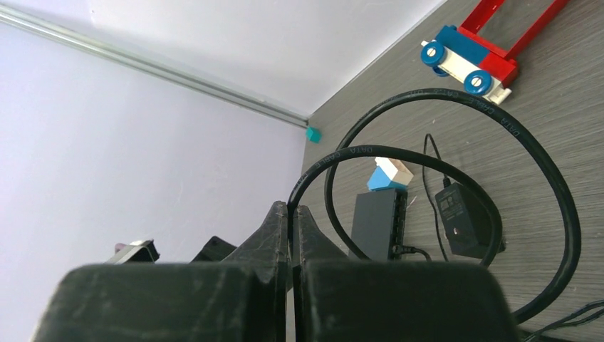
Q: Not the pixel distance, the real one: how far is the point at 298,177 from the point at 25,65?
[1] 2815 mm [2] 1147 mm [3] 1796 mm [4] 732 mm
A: [4]
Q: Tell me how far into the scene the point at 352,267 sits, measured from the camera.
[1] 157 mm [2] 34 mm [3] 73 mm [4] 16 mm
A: [2]
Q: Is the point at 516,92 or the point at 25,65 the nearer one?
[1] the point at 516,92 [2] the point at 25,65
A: [1]
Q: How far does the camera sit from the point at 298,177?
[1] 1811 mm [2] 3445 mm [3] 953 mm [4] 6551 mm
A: [3]
